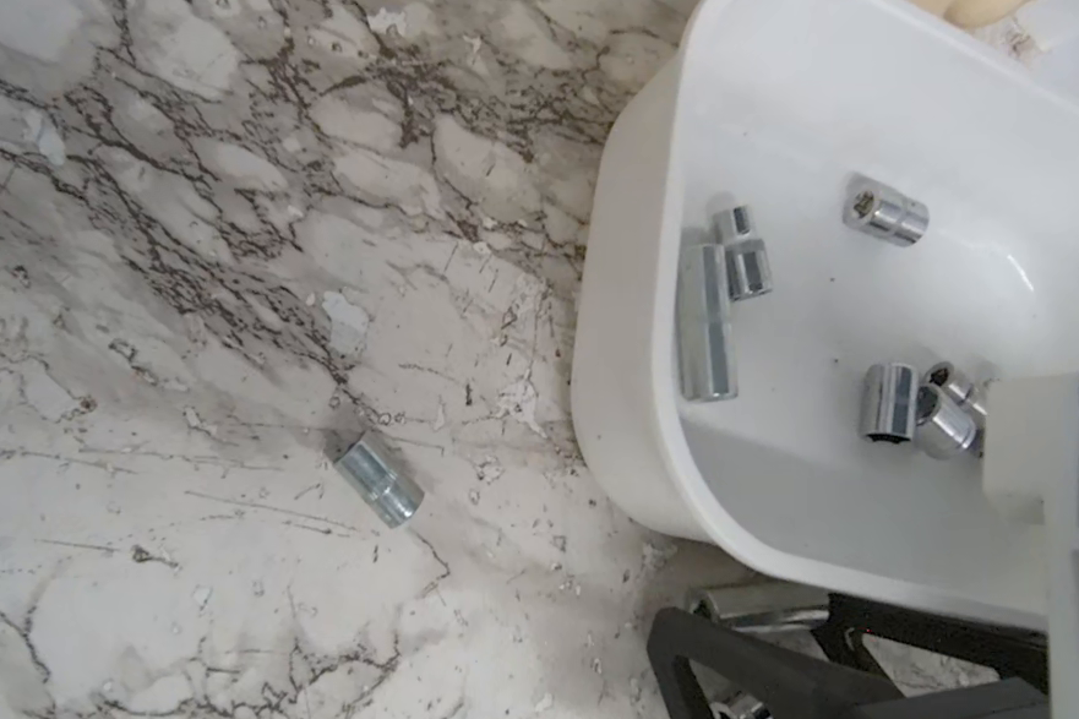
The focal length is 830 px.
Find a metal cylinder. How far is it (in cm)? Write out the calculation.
Pixel: (380, 481)
Edges: (353, 445), (411, 516)
Size in the image = √((411 - 353)² + (516 - 445)²) = 92 px
True size ≈ 2.5 cm
Depth = focal length · true size / size in the image = 830 · 2.5 / 92 = 22.6 cm
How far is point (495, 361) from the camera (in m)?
0.26
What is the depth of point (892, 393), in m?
0.30
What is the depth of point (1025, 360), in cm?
34.2
